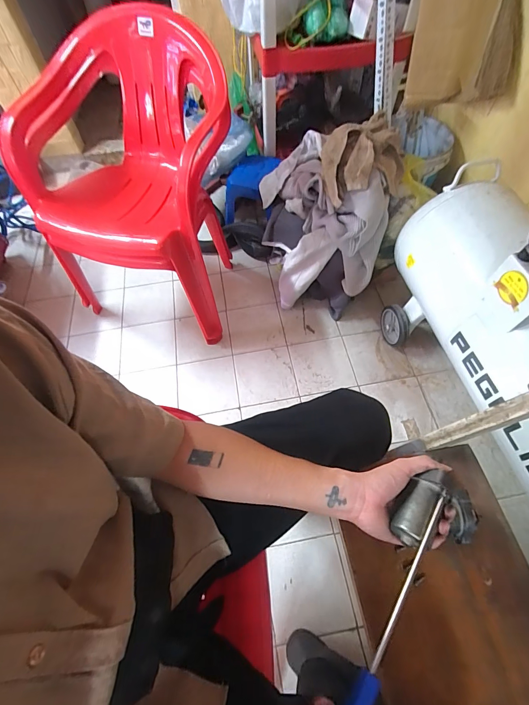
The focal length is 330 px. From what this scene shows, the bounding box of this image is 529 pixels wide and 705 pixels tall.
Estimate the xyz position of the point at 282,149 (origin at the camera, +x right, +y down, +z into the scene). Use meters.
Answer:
(0.075, -0.844, 1.336)

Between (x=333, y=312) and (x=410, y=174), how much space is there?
0.491 meters

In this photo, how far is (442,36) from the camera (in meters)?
0.670

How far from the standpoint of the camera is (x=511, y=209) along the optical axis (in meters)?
0.753

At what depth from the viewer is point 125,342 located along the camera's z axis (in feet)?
3.900

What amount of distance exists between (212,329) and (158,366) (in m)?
0.244

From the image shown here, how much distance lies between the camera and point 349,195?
93.3 centimetres

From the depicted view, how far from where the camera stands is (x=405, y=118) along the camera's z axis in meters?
1.073

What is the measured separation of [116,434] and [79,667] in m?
0.181

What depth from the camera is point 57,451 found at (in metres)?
0.267

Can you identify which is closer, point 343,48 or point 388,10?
point 388,10

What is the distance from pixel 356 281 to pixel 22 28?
143.7 centimetres

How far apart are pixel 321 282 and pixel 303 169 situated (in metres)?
0.351

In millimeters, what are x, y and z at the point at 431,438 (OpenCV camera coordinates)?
(292, 150, 570)

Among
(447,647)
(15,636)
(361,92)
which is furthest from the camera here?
(361,92)

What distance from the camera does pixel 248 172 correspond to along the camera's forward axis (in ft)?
3.928

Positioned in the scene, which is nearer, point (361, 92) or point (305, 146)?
point (305, 146)

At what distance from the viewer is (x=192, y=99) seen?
1304 millimetres

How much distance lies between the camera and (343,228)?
0.977 metres

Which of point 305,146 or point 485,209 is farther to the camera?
point 305,146

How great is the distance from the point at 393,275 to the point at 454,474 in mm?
857

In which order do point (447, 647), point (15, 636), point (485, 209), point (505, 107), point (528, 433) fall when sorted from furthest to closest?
point (505, 107) > point (485, 209) > point (528, 433) > point (447, 647) > point (15, 636)

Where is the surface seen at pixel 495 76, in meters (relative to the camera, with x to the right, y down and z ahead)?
(0.642, -0.767, 0.892)
